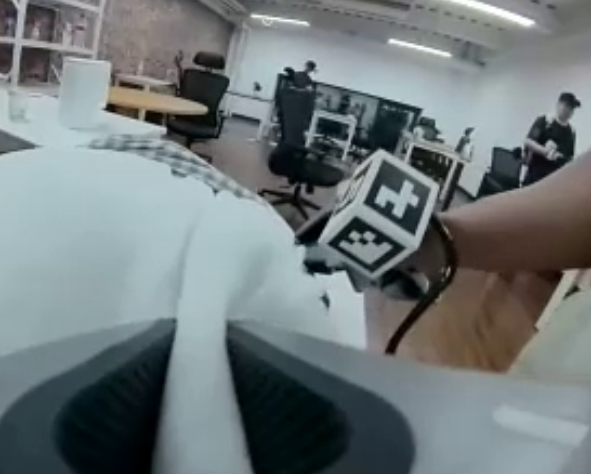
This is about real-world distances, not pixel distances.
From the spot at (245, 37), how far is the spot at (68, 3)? Approximately 3.66 m.
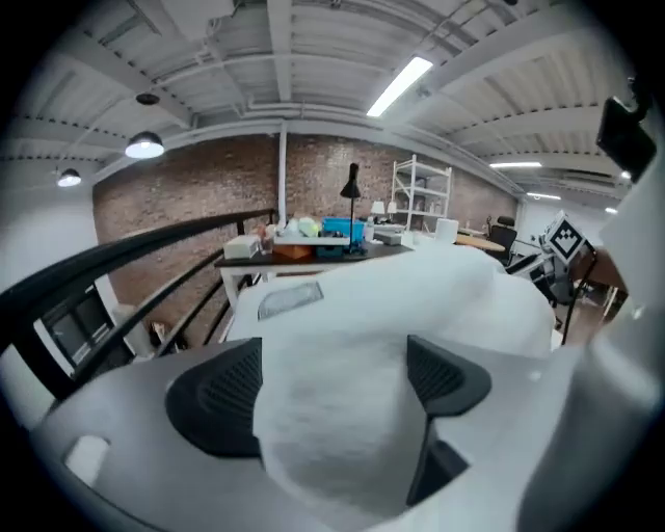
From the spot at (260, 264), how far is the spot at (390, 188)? Approximately 3.07 m.
